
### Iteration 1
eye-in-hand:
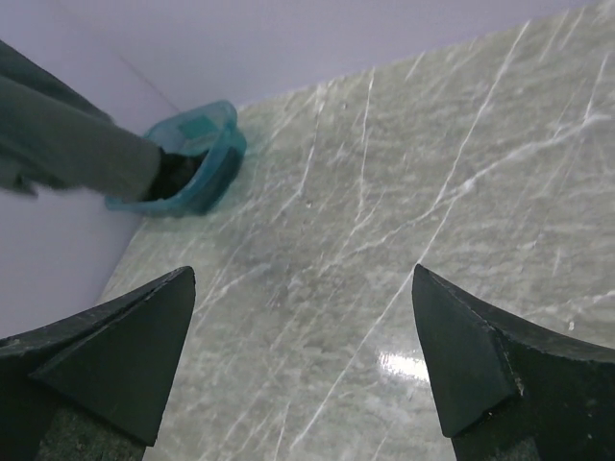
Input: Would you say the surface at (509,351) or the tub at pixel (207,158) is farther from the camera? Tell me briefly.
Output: I'd go with the tub at pixel (207,158).
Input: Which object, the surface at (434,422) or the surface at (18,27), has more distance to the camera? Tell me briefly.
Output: Looks like the surface at (18,27).
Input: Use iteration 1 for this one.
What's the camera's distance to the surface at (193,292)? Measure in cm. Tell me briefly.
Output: 14.8 cm.
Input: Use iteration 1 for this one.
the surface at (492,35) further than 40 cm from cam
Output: Yes

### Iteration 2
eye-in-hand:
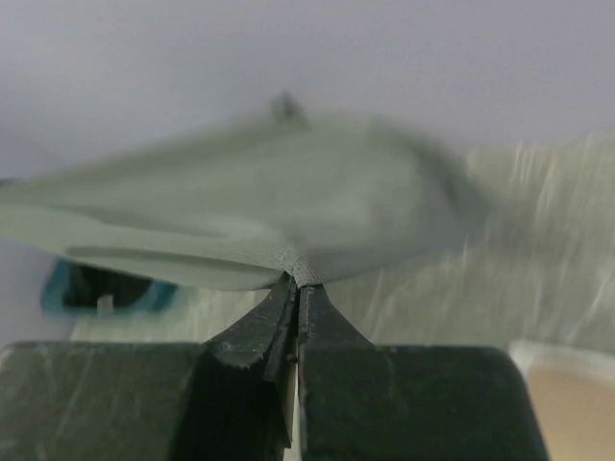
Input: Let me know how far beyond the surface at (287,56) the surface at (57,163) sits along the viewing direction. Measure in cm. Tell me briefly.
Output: It's 37.2 cm farther away.
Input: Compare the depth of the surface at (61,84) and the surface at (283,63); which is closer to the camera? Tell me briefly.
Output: The surface at (283,63), it seems.

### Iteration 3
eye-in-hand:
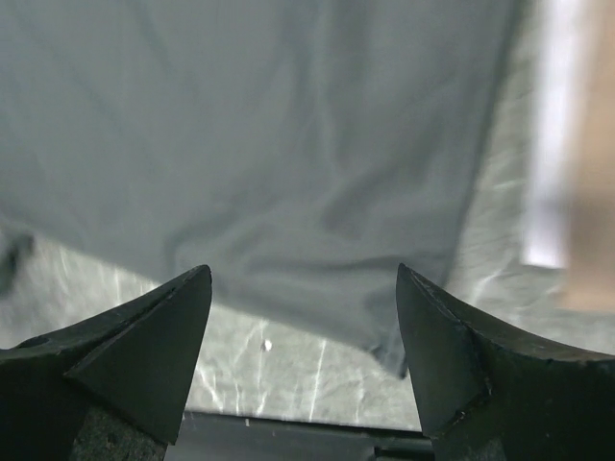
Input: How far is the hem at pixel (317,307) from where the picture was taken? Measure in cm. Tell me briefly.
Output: About 27.9 cm.
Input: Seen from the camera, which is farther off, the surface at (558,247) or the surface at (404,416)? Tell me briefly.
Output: the surface at (404,416)
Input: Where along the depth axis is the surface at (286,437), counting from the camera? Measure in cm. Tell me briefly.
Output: Estimated at 32.9 cm.
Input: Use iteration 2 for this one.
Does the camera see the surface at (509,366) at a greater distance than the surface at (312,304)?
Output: No
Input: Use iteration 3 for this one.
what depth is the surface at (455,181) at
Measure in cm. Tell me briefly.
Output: Estimated at 21.8 cm.

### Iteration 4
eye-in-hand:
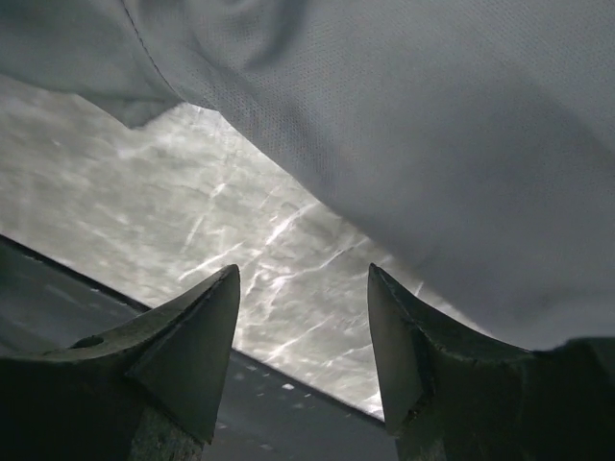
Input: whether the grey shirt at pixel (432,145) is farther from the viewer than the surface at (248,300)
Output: No
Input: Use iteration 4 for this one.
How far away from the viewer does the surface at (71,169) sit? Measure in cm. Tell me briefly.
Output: Approximately 20.5 cm.

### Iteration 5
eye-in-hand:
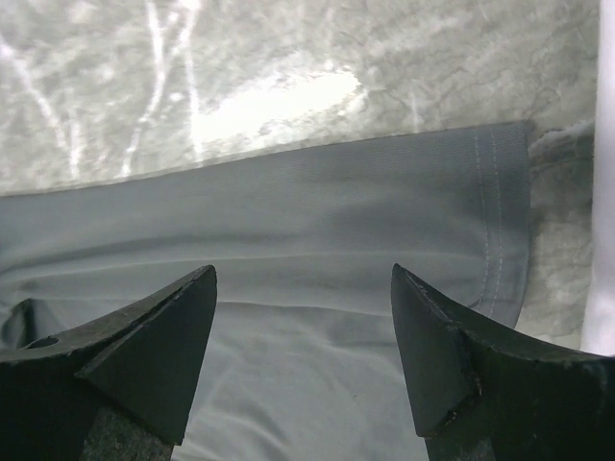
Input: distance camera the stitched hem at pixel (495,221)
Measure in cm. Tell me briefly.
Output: Approximately 17.7 cm.
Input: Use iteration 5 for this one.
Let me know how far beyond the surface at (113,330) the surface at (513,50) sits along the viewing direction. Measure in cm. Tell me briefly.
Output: The surface at (513,50) is farther by 6.9 cm.
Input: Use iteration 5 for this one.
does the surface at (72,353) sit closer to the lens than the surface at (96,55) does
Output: Yes
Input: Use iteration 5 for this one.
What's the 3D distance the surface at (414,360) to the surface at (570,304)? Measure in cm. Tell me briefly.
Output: I'd say 11.4 cm.
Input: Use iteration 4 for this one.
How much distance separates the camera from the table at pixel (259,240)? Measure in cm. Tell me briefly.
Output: Its depth is about 19.8 cm.
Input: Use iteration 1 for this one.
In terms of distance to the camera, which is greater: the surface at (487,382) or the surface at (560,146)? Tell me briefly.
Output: I think the surface at (560,146).
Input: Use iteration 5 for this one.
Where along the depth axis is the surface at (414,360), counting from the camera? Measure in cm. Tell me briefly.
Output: Maybe 11.2 cm.
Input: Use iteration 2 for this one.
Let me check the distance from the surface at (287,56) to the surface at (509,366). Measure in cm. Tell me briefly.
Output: I'd say 56.5 cm.
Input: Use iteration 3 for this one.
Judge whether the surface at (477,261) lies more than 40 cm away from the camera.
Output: No
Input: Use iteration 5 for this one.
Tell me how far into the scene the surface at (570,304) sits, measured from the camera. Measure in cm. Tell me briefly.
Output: Maybe 17.8 cm.
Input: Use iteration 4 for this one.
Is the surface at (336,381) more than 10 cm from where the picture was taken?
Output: Yes
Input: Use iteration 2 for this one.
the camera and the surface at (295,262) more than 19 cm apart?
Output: No
